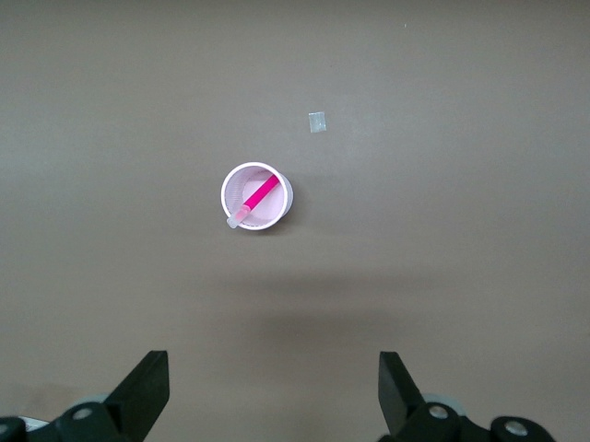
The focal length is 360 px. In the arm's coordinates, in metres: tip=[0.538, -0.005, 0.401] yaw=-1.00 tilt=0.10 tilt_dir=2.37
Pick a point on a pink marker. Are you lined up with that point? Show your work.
Pink marker: pixel (238, 216)
Where the gripper would land: (316, 236)
Gap right in the picture ≈ -0.102 m
Gap up in the picture ≈ 0.039 m
Picture right, in the arm's axes = (cos(yaw), sin(yaw)) = (cos(-1.00), sin(-1.00)) = (0.540, -0.841)
Picture up, in the arm's axes = (-sin(yaw), cos(yaw)) = (0.841, 0.540)
Move = gap right · picture right + gap up · picture up = -0.102 · (0.540, -0.841) + 0.039 · (0.841, 0.540) = (-0.022, 0.107) m
Goal = tip + move = (0.538, -0.005) + (-0.022, 0.107) = (0.516, 0.102) m
Length of the move = √((-0.022)² + 0.107²) = 0.109 m
Lined up (within 0.02 m)? 0.109 ≥ 0.02, so no
